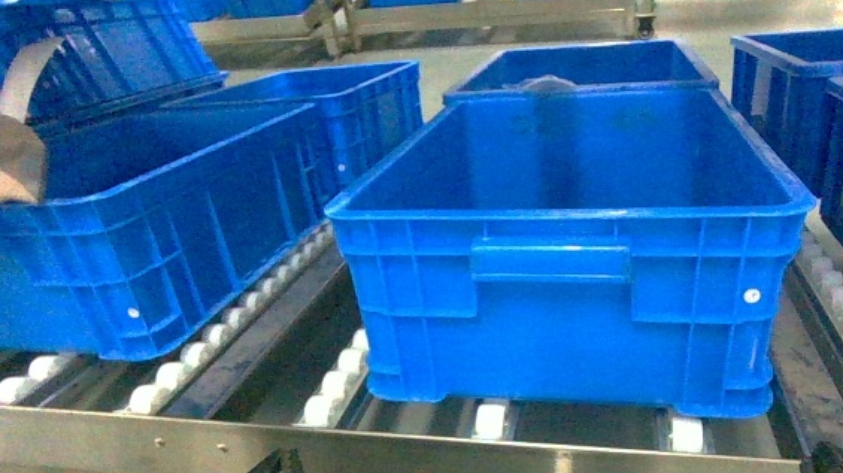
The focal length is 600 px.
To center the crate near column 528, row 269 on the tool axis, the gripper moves 0.4 in right and 4.0 in down.
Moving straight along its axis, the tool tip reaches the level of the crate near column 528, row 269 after 10.8 in.
